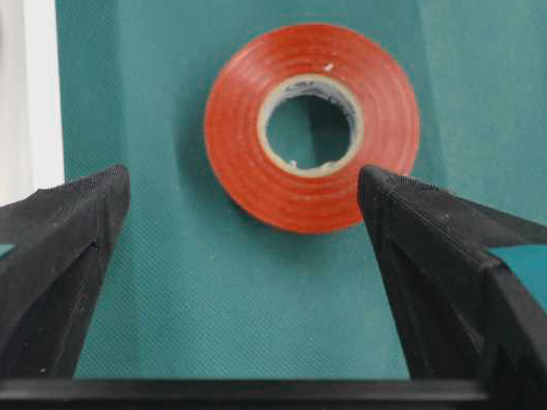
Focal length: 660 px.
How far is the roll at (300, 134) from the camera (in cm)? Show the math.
Actual size ≈ 7.3 cm
Edges: (235, 200), (384, 51)
Size in the image = sqrt((384 - 235)^2 + (200 - 51)^2) = 211 px
Distance = focal length * actual size / size in the image = 660 * 7.3 / 211 = 22.8 cm
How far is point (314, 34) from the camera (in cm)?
23.3
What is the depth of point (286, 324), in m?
0.23
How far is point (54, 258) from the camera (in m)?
0.12
